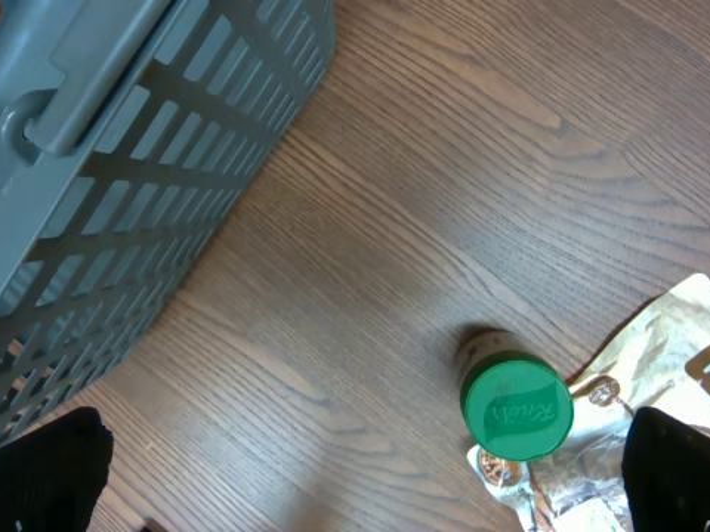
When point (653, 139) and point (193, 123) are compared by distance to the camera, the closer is point (193, 123).
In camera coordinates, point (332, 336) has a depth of 15.6 inches.
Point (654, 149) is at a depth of 14.0 inches.
